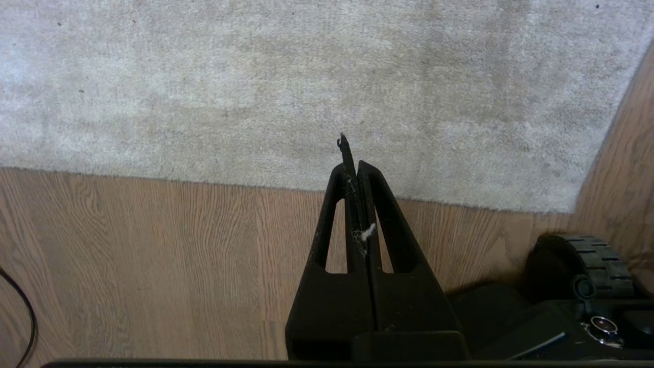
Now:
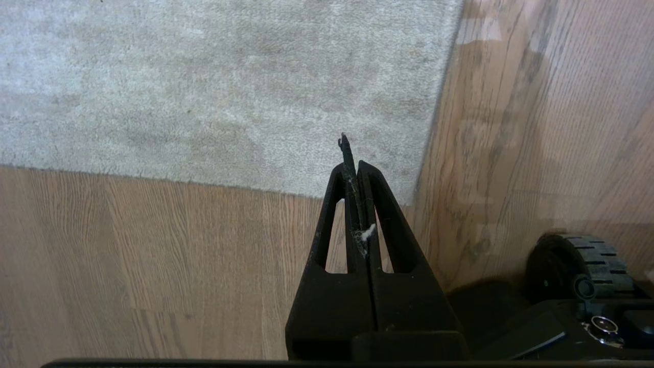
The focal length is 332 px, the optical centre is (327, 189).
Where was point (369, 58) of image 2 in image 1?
[559, 67]
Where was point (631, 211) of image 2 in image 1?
out of view
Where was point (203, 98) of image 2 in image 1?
[379, 109]
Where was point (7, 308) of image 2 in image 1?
[135, 321]
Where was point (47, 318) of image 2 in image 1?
[172, 331]
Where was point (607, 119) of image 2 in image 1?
out of view
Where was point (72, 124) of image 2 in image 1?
[236, 137]
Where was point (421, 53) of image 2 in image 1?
[616, 62]
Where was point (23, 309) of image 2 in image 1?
[150, 322]
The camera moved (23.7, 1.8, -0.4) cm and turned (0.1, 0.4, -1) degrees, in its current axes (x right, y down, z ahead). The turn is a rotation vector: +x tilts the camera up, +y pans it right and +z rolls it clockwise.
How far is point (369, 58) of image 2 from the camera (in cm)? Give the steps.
Match in image 1: (559, 67)
Lens distortion: small
Without the rotation = (559, 67) rotated by (-0.1, -0.4, 1) degrees = (557, 72)
Disparity in x = 557 − 369 = 188 px
Pixels from centre = 557 − 327 = 230 px
Depth = (focal length × move right − pixels from centre × move ahead) ÷ disparity = (332 × 23.7 − 230 × (-0.4)) ÷ 188 = (7868.4 − (-92)) ÷ 188 = 7960.4 ÷ 188 = 42.3 cm
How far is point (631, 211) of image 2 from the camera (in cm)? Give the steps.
Match in image 1: out of view, so can't triangulate
Depth by eye ≈ 50.0 cm
